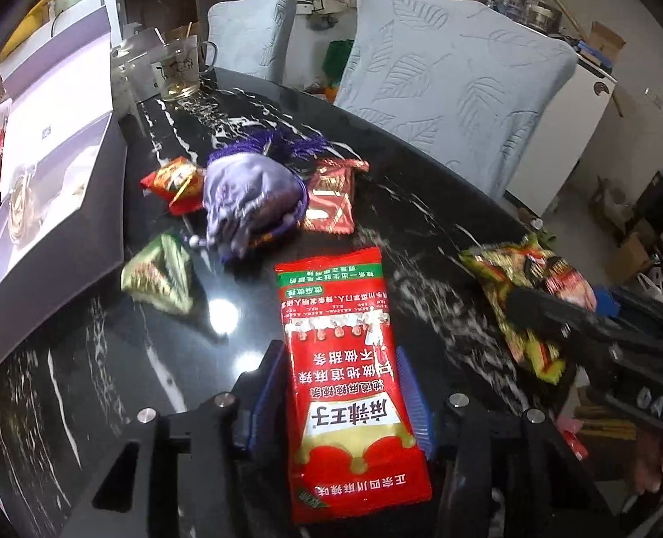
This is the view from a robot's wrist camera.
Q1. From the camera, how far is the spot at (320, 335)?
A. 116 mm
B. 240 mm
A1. A

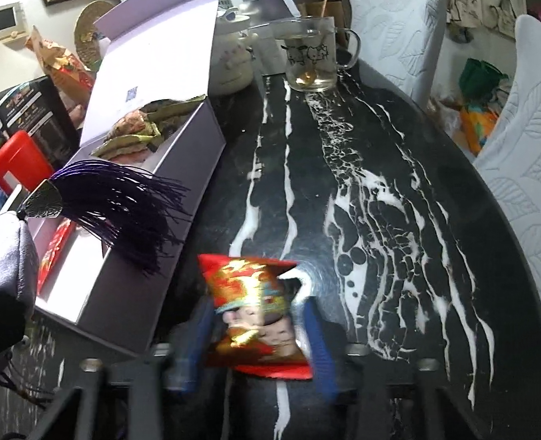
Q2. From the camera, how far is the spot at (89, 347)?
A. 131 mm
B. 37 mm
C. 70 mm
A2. A

